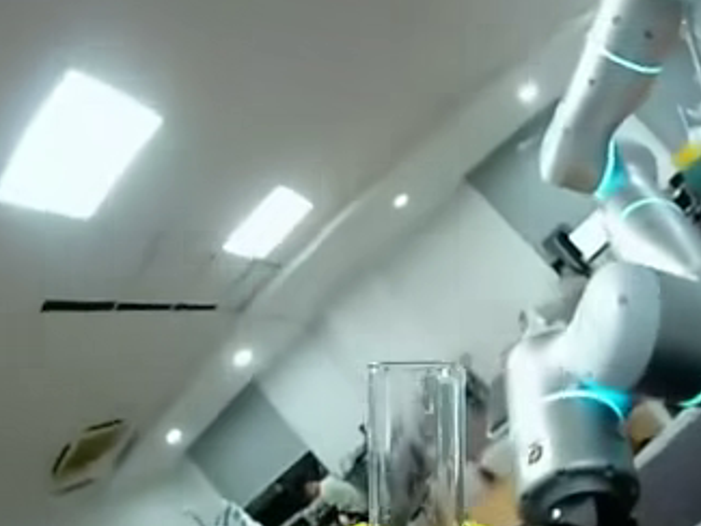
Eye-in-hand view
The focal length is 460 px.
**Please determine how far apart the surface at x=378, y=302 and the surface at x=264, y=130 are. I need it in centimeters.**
about 324.0 cm

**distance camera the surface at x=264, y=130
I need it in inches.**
about 98.8 in

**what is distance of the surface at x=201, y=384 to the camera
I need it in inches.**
about 175.7 in

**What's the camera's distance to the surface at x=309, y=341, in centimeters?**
about 557.8 cm

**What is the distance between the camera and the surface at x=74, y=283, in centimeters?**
about 215.4 cm

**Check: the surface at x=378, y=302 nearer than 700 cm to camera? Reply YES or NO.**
YES

